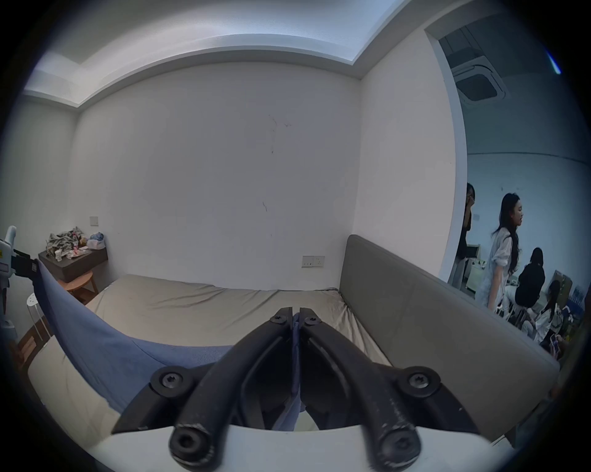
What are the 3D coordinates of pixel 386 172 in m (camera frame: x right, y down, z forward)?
(0.548, -0.384, 0.917)

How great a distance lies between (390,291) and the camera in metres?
0.753

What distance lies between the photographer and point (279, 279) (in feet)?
4.441

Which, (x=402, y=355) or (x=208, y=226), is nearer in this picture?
(x=402, y=355)

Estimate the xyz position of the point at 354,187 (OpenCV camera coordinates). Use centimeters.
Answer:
(45.6, -37.4, 126.7)

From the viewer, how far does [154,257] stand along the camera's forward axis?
1.162m

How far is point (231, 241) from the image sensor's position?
1.233 metres

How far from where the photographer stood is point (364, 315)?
3.186 ft

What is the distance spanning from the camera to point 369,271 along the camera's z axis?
3.192 feet

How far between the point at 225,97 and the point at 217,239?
3.588ft

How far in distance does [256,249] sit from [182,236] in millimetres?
602

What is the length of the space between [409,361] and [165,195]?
1.807 meters

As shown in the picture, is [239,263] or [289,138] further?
[239,263]

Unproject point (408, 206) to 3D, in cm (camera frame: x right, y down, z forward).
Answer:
(56.7, -14.8, 75.7)

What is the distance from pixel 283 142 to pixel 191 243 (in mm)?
1013

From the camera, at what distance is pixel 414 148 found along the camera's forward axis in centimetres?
67.5

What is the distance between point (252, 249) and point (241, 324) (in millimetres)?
551

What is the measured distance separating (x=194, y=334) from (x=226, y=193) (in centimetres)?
93.2

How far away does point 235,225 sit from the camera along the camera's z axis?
1212 millimetres

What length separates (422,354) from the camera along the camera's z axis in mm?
467

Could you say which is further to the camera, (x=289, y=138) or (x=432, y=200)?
(x=289, y=138)
